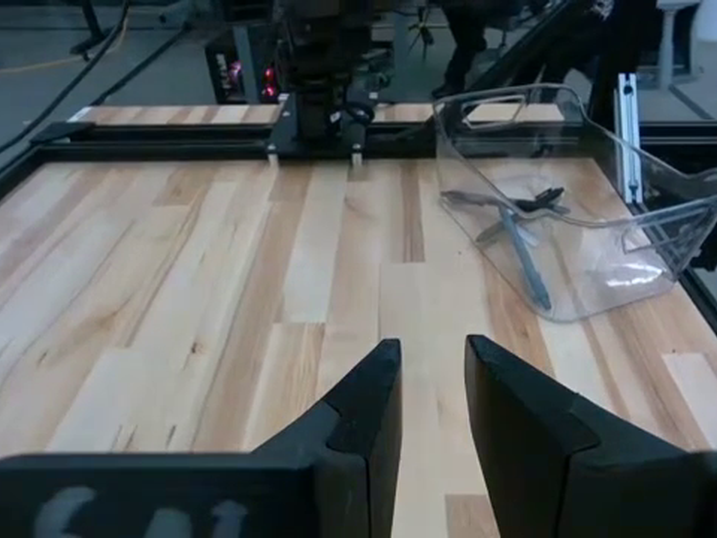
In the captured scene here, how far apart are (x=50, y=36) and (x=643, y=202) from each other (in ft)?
18.53

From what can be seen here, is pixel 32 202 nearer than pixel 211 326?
No

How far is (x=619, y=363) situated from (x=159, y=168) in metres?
0.59

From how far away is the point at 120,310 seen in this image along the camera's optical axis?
44.0 centimetres

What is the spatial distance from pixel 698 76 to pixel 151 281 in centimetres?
412.0

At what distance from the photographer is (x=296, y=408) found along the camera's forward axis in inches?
13.76

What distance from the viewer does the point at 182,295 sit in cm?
45.3

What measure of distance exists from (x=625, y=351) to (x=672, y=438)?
0.256ft

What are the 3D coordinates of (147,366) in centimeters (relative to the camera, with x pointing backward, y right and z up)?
(-38.7, -16.5, -7.7)

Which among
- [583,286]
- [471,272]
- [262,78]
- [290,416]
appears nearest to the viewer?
[290,416]

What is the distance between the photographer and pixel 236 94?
96.44 inches

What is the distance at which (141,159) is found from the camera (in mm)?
670

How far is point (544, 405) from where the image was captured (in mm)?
70

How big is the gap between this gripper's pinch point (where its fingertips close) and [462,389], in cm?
26.3

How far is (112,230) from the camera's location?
0.54 metres

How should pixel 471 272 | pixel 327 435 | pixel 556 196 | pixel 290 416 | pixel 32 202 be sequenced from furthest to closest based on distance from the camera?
pixel 32 202, pixel 556 196, pixel 471 272, pixel 290 416, pixel 327 435

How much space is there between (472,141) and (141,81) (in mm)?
3668

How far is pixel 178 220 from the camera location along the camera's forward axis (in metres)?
0.55

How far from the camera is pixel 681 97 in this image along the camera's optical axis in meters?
3.02

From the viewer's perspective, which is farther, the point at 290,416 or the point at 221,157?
the point at 221,157

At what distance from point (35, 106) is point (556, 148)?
369.2 centimetres

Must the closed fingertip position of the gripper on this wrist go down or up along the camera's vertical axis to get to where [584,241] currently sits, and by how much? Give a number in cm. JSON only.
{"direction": "up", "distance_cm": 4.0}

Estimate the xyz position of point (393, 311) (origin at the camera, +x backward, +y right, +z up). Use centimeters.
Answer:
(-42.3, 3.1, -3.7)

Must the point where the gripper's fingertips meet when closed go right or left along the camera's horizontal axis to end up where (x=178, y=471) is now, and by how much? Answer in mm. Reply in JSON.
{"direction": "left", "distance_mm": 29}

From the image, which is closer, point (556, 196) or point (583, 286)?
point (583, 286)

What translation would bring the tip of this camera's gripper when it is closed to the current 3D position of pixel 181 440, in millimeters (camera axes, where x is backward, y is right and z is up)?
(-226, -137, -97)

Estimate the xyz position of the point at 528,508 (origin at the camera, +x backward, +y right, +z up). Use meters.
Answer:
(-0.069, 0.025, -0.035)
